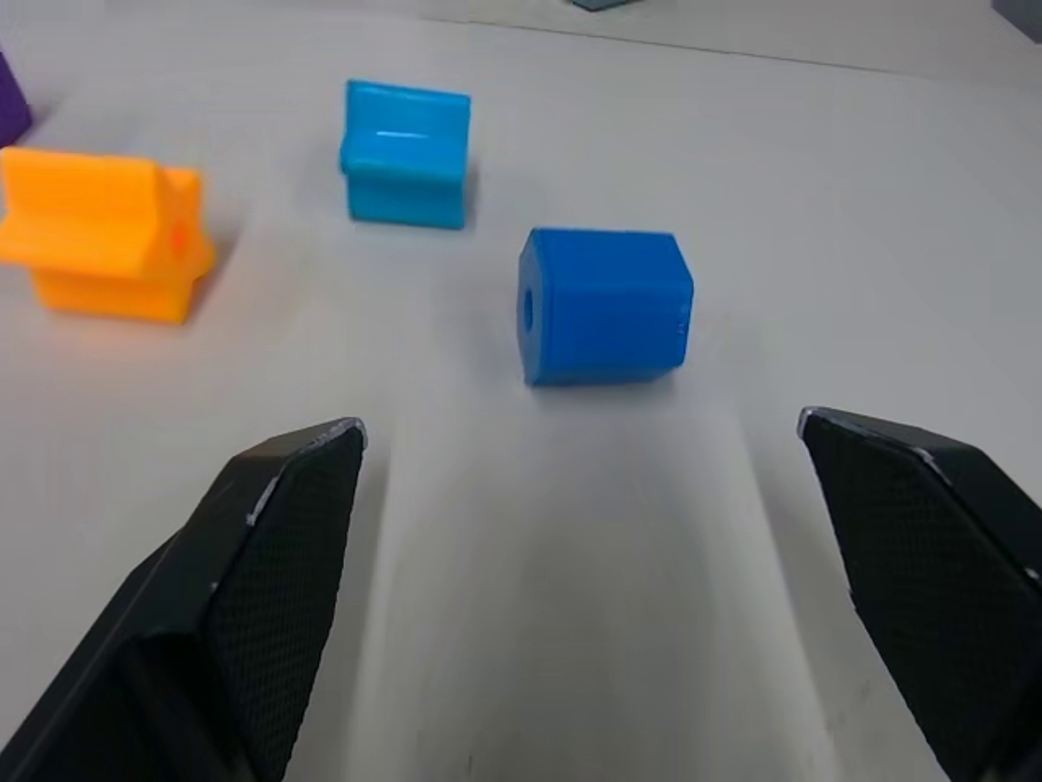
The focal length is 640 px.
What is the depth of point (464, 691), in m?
0.099
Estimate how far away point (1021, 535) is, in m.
0.060
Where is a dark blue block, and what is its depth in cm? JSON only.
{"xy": [606, 305], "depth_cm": 12.2}
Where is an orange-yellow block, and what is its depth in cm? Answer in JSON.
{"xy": [106, 230], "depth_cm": 12.3}
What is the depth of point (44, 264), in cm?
12.1
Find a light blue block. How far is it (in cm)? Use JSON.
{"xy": [404, 150], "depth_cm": 15.9}
